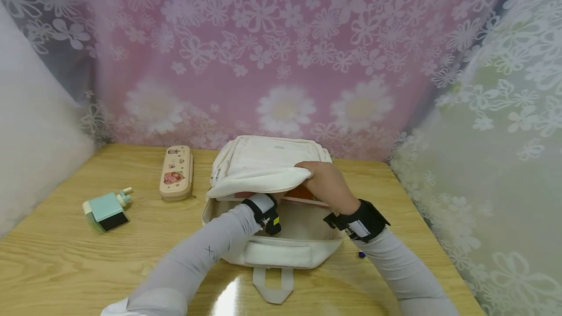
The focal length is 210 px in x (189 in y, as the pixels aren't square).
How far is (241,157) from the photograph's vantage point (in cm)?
57.5

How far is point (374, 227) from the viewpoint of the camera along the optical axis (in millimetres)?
335

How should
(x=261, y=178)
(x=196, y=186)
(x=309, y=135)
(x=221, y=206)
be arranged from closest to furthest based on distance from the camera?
(x=261, y=178) → (x=221, y=206) → (x=196, y=186) → (x=309, y=135)

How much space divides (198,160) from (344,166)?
1.664 ft

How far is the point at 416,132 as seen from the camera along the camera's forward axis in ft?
2.149

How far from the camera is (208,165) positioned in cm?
67.9

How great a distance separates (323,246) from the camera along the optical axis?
45.9 cm

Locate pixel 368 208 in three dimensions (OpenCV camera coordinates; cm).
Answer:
(14.8, 8.9, 34.1)

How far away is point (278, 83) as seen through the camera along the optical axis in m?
0.584

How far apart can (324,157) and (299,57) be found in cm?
31.9

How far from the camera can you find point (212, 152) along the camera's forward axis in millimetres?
730

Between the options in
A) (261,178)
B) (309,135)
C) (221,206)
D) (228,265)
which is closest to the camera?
(261,178)

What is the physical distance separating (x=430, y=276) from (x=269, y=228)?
0.291 m

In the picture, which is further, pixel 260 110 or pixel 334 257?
pixel 260 110

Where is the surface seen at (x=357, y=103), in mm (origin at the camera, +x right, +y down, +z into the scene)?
(238, -180, 626)

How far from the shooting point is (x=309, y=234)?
513mm

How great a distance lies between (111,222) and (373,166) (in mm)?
795

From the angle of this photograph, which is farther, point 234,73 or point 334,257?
point 234,73

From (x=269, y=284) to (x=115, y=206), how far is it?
38.6 cm

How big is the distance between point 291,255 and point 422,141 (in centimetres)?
53.4

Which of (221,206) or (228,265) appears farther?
(221,206)

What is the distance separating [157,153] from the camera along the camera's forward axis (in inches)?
27.53

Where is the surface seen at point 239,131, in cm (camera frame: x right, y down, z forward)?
(-12.8, -10.1, 71.9)
